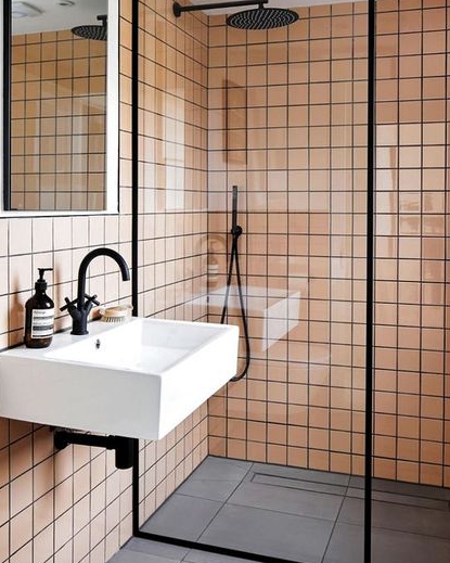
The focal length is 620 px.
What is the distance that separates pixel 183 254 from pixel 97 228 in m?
0.40

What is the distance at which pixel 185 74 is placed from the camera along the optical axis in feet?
8.22

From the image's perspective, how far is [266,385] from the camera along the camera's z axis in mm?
2551

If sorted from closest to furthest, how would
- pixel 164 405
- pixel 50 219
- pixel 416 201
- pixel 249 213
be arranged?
pixel 164 405, pixel 50 219, pixel 249 213, pixel 416 201

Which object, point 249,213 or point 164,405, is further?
point 249,213

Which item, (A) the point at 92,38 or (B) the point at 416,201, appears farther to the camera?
(B) the point at 416,201

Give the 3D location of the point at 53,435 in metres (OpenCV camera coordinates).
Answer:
(-0.58, 0.52, 2.14)

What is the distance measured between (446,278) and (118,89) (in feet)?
5.85

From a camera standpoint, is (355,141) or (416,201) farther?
(416,201)

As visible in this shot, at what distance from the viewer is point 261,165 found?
96.3 inches

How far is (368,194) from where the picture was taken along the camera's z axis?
233 centimetres

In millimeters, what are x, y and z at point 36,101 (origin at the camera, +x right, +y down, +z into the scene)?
(-615, -587, 2009)

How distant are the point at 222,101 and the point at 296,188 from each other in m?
0.46

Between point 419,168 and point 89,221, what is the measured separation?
165 centimetres

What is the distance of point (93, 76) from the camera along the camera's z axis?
2298 millimetres

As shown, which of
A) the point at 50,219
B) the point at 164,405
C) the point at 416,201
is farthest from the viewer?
the point at 416,201

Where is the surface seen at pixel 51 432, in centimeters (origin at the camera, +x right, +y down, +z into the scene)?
(-58, 51, 214)

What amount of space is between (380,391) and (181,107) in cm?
171

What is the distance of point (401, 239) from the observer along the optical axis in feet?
10.0

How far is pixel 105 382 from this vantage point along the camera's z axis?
179 cm

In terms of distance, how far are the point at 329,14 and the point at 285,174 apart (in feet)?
2.05

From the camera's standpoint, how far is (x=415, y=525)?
9.11 feet

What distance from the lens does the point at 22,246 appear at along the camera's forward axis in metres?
1.94
